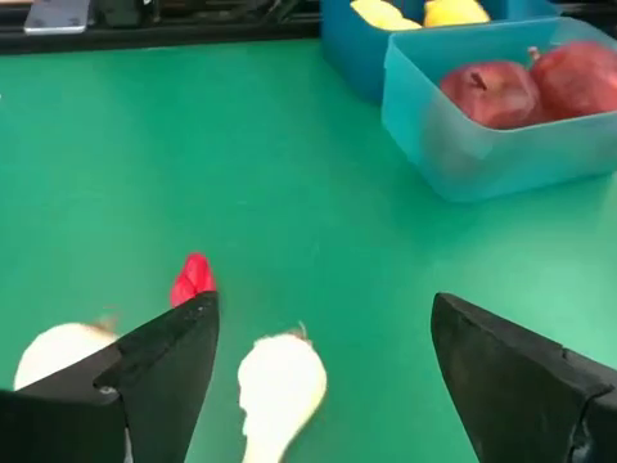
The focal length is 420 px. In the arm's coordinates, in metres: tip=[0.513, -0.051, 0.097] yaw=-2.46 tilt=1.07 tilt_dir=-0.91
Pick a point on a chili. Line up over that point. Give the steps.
Chili: at (193, 278)
Going straight down, the gripper lands at: (309, 409)
Gap right in the picture ~ -0.058 m
Gap up in the picture ~ 0.069 m
Picture right, in the arm's axes = (cos(yaw), sin(yaw)) = (cos(-2.46), sin(-2.46)) = (-0.777, -0.630)
Picture up, in the arm's axes = (-sin(yaw), cos(yaw)) = (0.630, -0.777)
Move = gap right * picture right + gap up * picture up = -0.058 * (-0.777, -0.630) + 0.069 * (0.630, -0.777) = (0.089, -0.017) m
Goal = tip + move = (0.513, -0.051) + (0.089, -0.017) = (0.602, -0.068) m
Distance to move = sqrt(0.089**2 + (-0.017)**2) = 0.091 m
Lined up before moving (within 0.02 m)? 0.091 >= 0.02, so no
